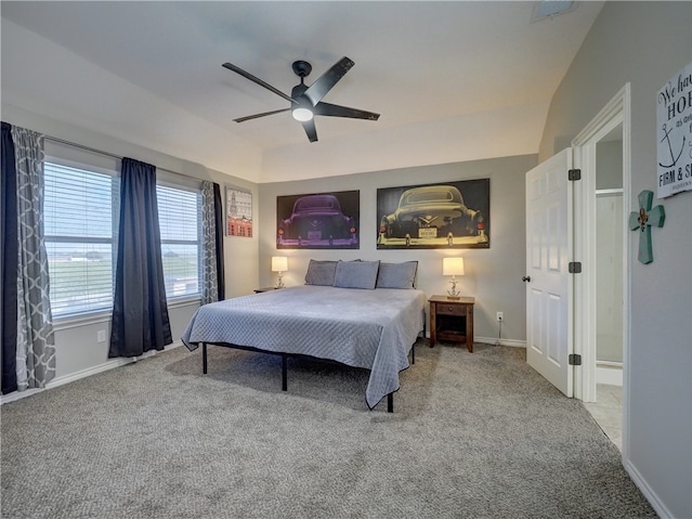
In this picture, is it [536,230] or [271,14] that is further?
[536,230]

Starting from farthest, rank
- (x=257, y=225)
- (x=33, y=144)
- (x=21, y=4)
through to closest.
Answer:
(x=257, y=225) → (x=33, y=144) → (x=21, y=4)

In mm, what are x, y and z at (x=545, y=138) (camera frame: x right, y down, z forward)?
(2318, -1411, 3500)

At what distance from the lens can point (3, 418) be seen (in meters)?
2.19

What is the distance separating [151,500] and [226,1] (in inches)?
116

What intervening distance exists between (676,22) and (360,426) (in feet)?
8.82

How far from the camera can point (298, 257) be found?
525 centimetres

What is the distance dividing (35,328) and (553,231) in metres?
4.64

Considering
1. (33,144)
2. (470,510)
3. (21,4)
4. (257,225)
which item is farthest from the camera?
(257,225)

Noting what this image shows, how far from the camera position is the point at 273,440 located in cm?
195

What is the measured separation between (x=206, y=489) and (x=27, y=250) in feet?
8.31

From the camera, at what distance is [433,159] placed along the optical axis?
4.28 m

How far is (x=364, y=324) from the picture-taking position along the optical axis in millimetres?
2383

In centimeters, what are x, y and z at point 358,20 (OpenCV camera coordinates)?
(10, -173, 218)

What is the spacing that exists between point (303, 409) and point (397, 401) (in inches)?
29.9

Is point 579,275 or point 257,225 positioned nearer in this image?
point 579,275

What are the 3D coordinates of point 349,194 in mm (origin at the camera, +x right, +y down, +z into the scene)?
(57, -1041, 4823)

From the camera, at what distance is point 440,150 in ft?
13.6

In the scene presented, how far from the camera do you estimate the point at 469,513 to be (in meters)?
1.39

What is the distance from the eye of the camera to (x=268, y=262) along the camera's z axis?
18.0 feet

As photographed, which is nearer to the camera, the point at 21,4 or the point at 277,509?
the point at 277,509

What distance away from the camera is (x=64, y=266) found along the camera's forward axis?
292 centimetres

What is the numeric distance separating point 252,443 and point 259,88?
10.3 feet
